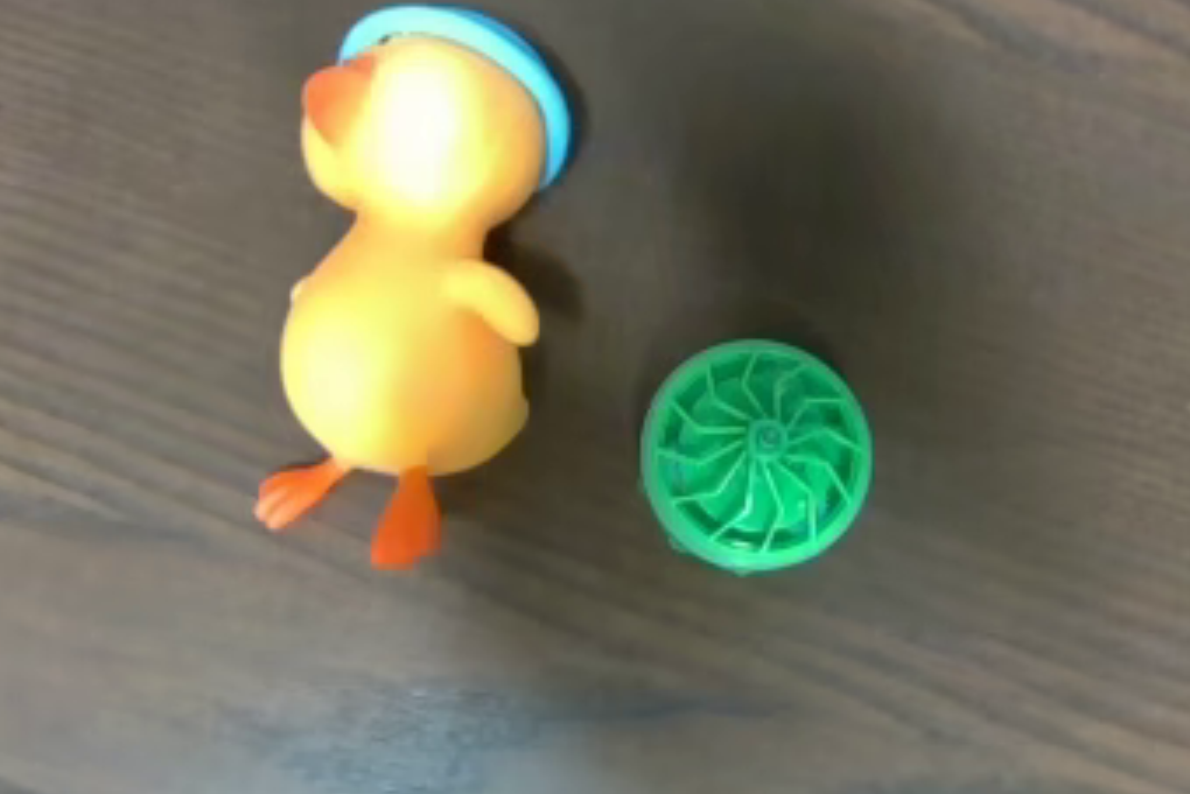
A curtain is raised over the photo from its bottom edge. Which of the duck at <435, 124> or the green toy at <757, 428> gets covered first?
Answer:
The green toy.
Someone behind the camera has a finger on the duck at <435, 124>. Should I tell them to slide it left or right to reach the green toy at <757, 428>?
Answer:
Right.
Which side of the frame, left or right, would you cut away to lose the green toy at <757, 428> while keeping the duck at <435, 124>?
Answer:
Right.
